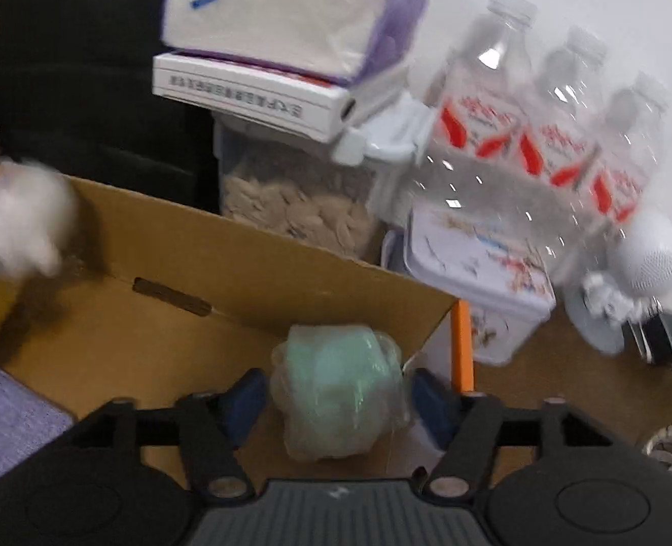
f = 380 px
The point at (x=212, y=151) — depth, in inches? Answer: 8.3 inches
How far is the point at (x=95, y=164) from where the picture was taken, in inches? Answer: 9.2 inches
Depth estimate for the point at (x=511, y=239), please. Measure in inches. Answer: 10.0 inches
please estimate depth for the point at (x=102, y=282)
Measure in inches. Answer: 8.5 inches
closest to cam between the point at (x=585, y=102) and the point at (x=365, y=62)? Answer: The point at (x=365, y=62)
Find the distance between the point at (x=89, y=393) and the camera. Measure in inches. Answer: 6.4 inches
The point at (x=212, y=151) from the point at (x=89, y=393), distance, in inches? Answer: 6.1 inches
